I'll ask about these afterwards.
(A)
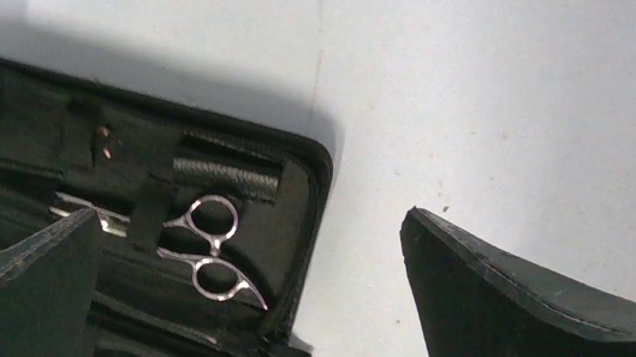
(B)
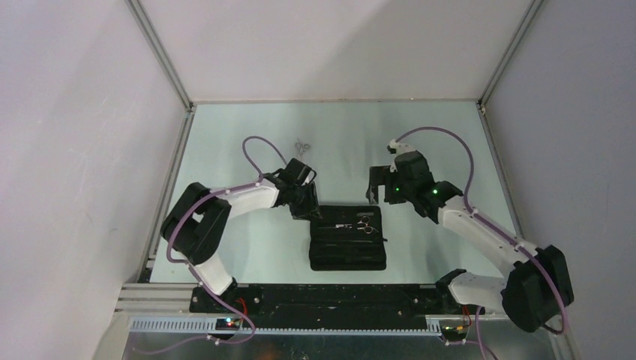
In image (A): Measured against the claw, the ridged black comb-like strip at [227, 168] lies left.
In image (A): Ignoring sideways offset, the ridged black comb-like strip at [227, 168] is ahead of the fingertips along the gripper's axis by 8.1 cm.
